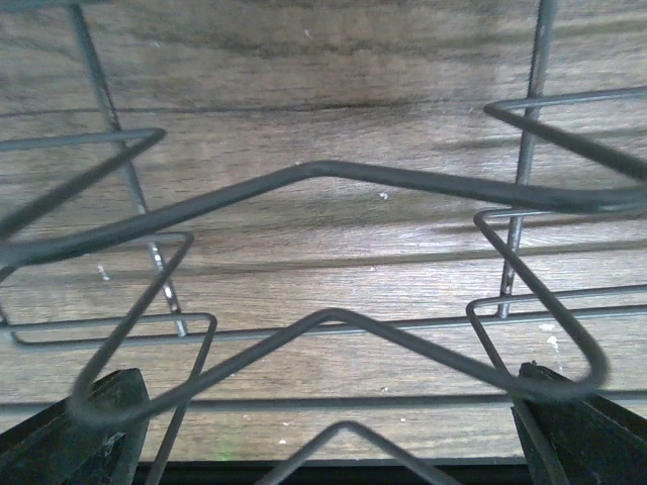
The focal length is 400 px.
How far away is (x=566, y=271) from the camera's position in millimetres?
149

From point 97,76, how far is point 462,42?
0.353ft

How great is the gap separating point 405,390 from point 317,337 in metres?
0.052

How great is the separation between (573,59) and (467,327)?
0.102 metres

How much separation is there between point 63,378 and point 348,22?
0.646 feet

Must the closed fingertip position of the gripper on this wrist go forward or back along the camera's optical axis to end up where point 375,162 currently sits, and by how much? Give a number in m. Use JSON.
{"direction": "forward", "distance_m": 0.035}

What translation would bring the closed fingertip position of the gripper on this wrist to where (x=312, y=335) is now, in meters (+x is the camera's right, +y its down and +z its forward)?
(-0.007, 0.004, 0.073)

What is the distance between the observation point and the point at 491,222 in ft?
0.461

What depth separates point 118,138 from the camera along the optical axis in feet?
0.418

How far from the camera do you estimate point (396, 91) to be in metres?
0.118

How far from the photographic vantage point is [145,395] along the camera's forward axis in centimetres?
9.5

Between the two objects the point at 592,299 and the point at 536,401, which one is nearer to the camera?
the point at 536,401

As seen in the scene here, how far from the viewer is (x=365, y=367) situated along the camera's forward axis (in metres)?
0.177

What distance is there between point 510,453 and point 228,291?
171 mm

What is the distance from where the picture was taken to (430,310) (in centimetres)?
16.0

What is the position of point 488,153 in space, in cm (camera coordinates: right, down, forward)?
(5.2, -3.0, 12.7)

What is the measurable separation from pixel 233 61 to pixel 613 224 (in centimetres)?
13.9

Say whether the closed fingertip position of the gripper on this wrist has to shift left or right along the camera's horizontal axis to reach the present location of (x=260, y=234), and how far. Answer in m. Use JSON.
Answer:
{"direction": "left", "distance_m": 0.025}

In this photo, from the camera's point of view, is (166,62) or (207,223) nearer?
(166,62)

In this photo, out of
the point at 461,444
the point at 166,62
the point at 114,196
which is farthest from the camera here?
the point at 461,444

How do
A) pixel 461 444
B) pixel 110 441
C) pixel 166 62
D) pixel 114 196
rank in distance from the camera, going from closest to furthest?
pixel 110 441, pixel 166 62, pixel 114 196, pixel 461 444

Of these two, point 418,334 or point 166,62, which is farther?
point 418,334

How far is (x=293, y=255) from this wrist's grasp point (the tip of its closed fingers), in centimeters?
6.3

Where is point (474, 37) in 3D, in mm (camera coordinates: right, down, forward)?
(41, -59, 111)

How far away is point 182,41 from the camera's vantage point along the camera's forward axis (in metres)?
0.113

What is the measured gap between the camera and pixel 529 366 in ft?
0.294

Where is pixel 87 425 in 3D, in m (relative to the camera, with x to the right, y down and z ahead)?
(-0.044, 0.033, 0.072)
